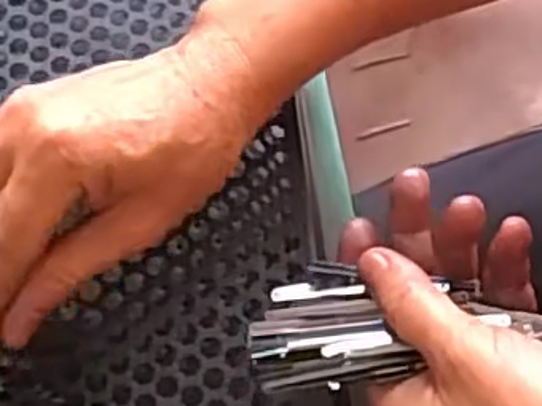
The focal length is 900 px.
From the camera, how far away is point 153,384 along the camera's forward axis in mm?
366

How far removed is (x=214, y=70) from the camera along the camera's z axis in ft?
1.086

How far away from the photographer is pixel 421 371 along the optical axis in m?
0.319

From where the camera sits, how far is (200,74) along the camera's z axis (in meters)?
0.330

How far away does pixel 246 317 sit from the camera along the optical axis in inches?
14.56

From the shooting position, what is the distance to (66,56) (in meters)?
0.406

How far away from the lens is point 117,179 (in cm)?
31.4

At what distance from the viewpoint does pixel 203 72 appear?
330mm
